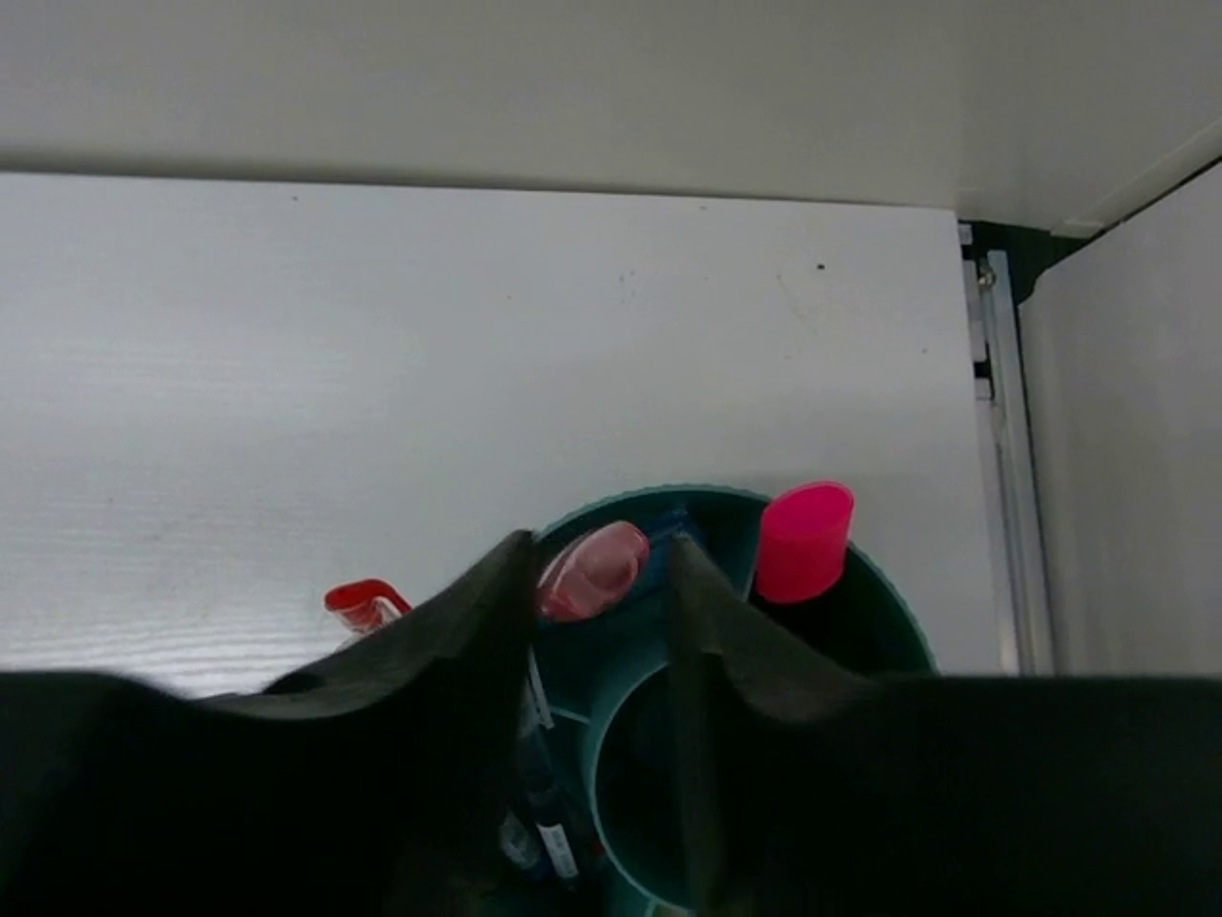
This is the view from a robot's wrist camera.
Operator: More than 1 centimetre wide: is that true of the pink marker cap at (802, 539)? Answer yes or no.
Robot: yes
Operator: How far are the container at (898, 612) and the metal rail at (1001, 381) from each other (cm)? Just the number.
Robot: 22.5
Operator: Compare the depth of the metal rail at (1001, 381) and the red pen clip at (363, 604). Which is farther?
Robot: metal rail
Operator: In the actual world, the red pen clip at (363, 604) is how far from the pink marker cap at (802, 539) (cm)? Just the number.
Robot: 10.8
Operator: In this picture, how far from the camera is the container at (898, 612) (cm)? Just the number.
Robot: 21.7
